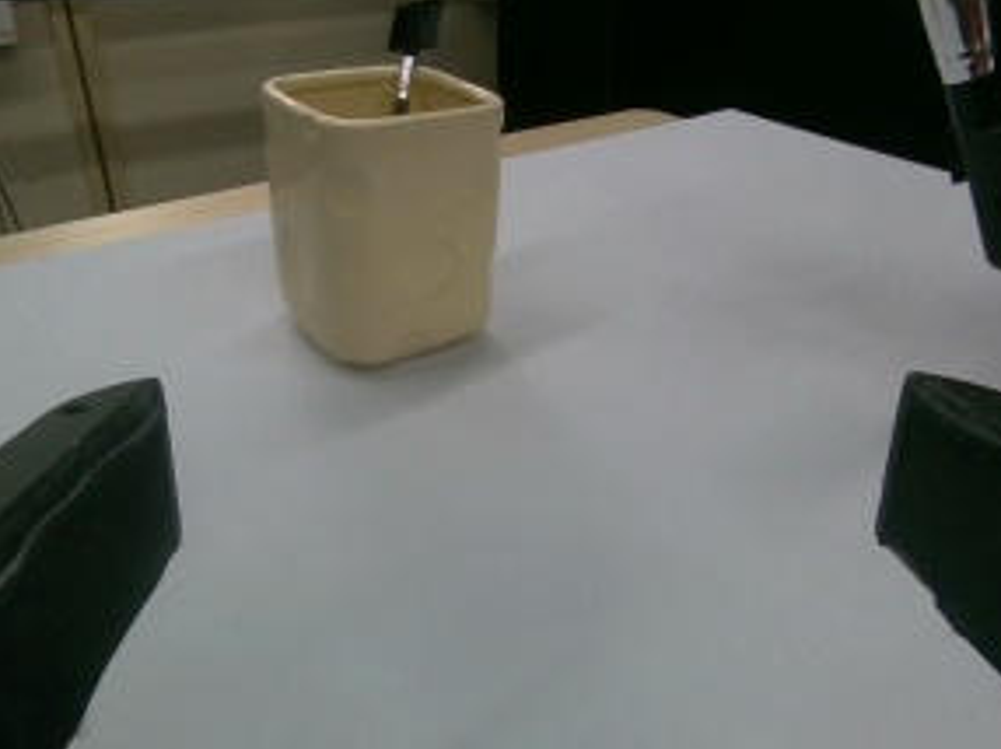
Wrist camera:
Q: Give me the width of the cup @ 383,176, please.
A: roughly 9.3 cm
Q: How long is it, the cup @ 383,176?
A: roughly 13.4 cm
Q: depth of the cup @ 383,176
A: roughly 27.8 cm
